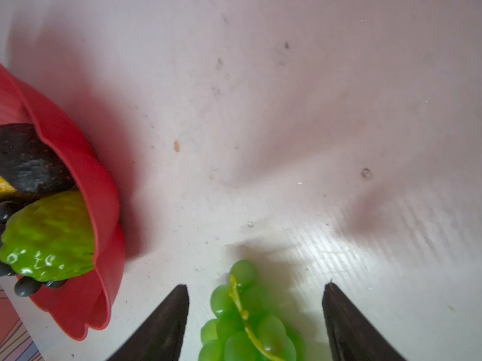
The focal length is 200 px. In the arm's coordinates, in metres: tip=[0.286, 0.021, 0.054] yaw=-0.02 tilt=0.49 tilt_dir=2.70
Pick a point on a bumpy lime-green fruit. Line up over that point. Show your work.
Bumpy lime-green fruit: pixel (47, 250)
Spot straight below the gripper: (284, 245)
Offset right in the image ≈ -0.168 m
Offset up in the image ≈ -0.016 m
Image right, in the arm's axes = (cos(yaw), sin(yaw)) = (cos(-0.02), sin(-0.02)) = (1.000, -0.020)
Image up, in the arm's axes = (-sin(yaw), cos(yaw)) = (0.020, 1.000)
Move = offset right × image right + offset up × image up = -0.168 × (1.000, -0.020) + (-0.016) × (0.020, 1.000) = (-0.168, -0.013) m
Goal = tip + move = (0.286, 0.021) + (-0.168, -0.013) = (0.118, 0.008) m
Distance to move = √((-0.168)² + (-0.013)²) = 0.169 m
Lined up already (within 0.02 m)? 0.169 ≥ 0.02, so no
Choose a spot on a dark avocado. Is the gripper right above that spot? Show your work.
Dark avocado: pixel (27, 155)
Spot straight below the gripper: (284, 245)
Offset right in the image ≈ -0.190 m
Offset up in the image ≈ 0.048 m
Image right, in the arm's axes = (cos(yaw), sin(yaw)) = (cos(-0.02), sin(-0.02)) = (1.000, -0.020)
Image up, in the arm's axes = (-sin(yaw), cos(yaw)) = (0.020, 1.000)
Move = offset right × image right + offset up × image up = -0.190 × (1.000, -0.020) + 0.048 × (0.020, 1.000) = (-0.189, 0.052) m
Goal = tip + move = (0.286, 0.021) + (-0.189, 0.052) = (0.097, 0.073) m
Distance to move = √((-0.189)² + 0.052²) = 0.196 m
Lined up (within 0.02 m)? 0.196 ≥ 0.02, so no
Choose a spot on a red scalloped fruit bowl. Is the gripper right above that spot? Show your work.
Red scalloped fruit bowl: pixel (79, 303)
Spot straight below the gripper: (284, 245)
Offset right in the image ≈ -0.219 m
Offset up in the image ≈ -0.110 m
Image right, in the arm's axes = (cos(yaw), sin(yaw)) = (cos(-0.02), sin(-0.02)) = (1.000, -0.020)
Image up, in the arm's axes = (-sin(yaw), cos(yaw)) = (0.020, 1.000)
Move = offset right × image right + offset up × image up = -0.219 × (1.000, -0.020) + (-0.110) × (0.020, 1.000) = (-0.221, -0.106) m
Goal = tip + move = (0.286, 0.021) + (-0.221, -0.106) = (0.065, -0.085) m
Distance to move = √((-0.221)² + (-0.106)²) = 0.245 m
Lined up (within 0.02 m)? 0.245 ≥ 0.02, so no
